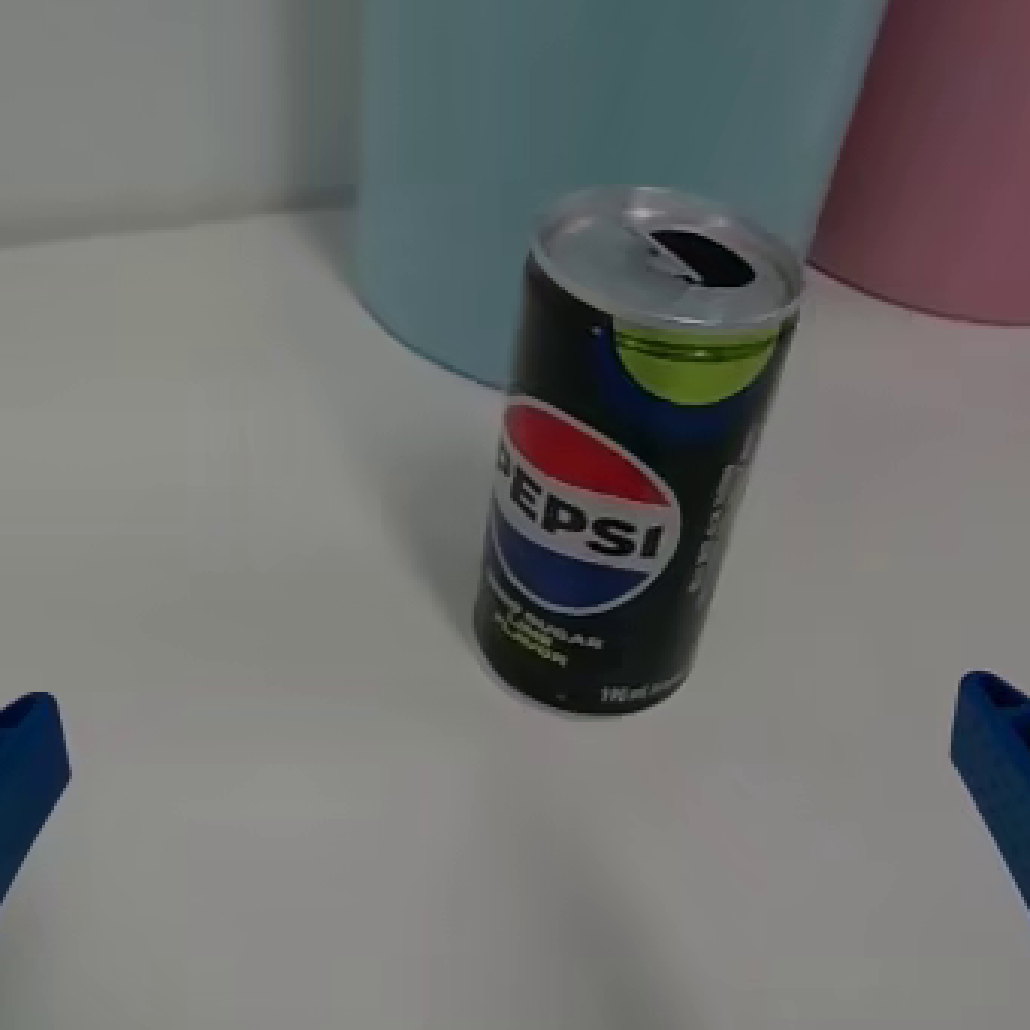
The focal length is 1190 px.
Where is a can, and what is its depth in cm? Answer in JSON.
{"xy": [647, 366], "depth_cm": 20.8}
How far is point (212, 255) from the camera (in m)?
0.407
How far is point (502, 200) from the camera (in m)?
0.329
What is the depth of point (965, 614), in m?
0.299
